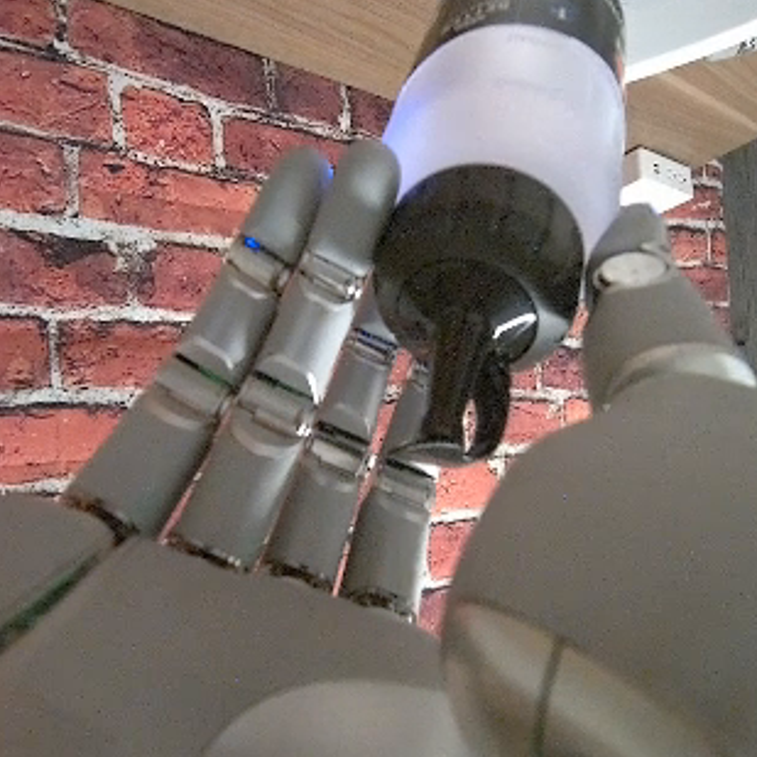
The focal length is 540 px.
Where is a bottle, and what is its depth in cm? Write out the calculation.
Location: (508, 118)
Endpoints: (393, 215), (603, 228)
Size in pixels = sqrt((603 - 393)^2 + (228 - 215)^2) = 210 px
Real size ≈ 4.3 cm
Distance = focal length * real size / size in pixels = 540 * 4.3 / 210 = 11.1 cm
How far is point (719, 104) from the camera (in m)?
0.70
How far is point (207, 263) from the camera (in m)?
0.52
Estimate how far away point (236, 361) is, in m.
0.10
